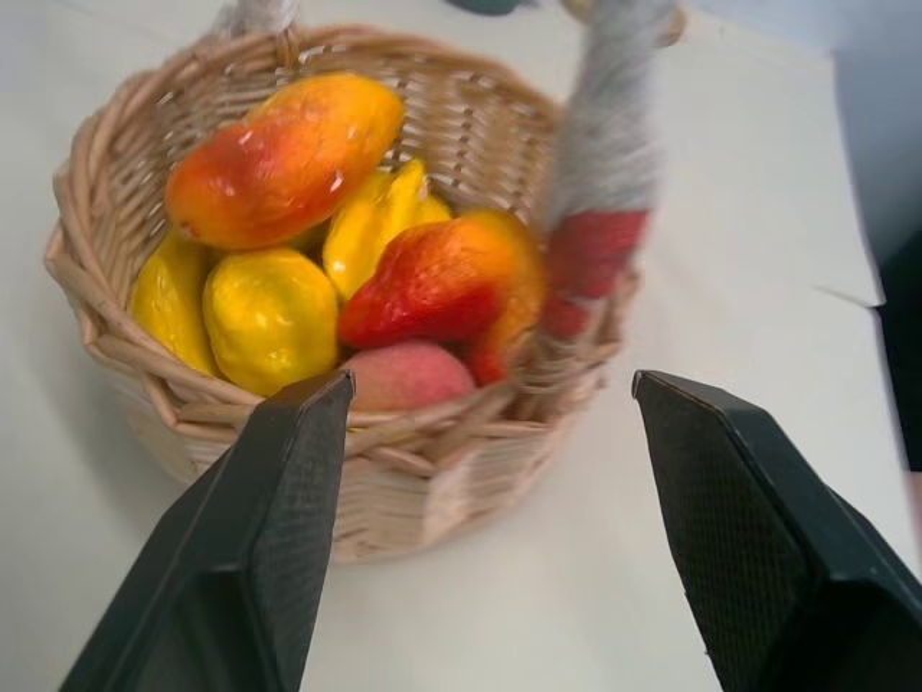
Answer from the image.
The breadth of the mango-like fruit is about 5.1 cm.
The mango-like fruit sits 20.4 cm from the camera.
